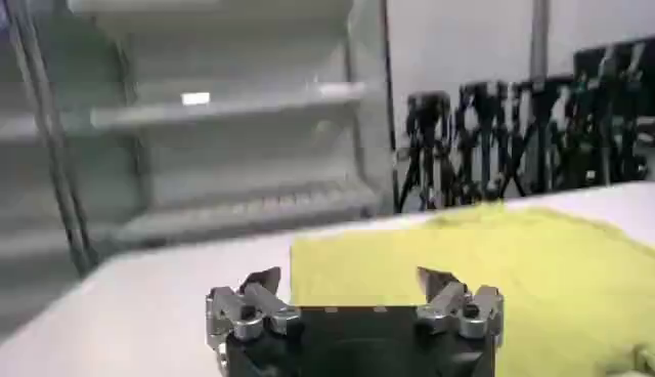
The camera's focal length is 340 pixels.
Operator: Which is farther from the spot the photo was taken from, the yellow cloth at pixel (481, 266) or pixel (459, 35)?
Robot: pixel (459, 35)
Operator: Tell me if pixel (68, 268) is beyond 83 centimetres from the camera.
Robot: yep
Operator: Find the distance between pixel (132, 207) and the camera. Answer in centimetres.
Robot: 127.7
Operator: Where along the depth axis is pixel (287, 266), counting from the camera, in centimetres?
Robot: 53.8
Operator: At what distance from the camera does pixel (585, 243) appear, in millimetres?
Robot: 512
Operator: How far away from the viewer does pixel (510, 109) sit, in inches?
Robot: 62.5
